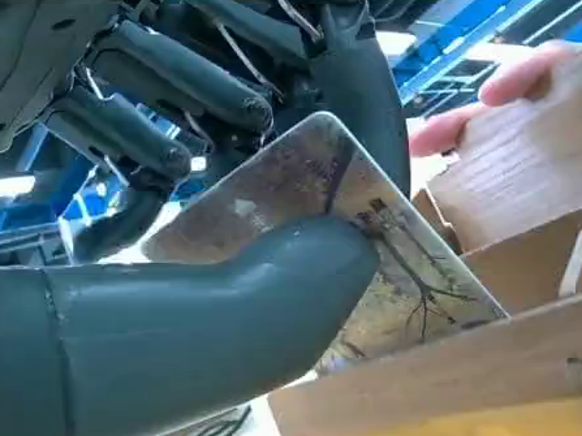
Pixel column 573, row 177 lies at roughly 7.8 inches from the camera.
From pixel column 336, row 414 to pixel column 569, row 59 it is 6.3 inches.
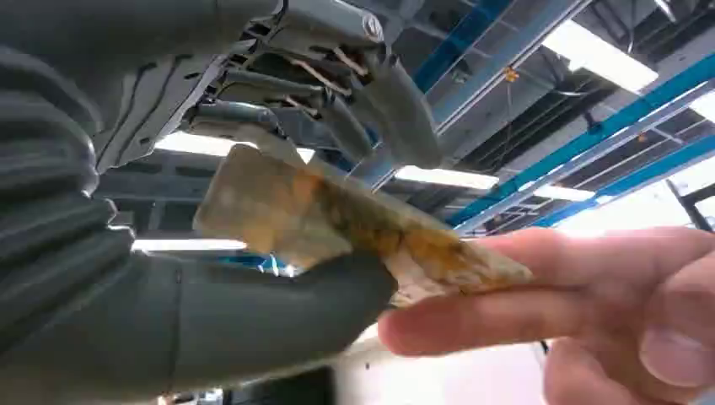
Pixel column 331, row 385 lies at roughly 36.5 inches from the camera.
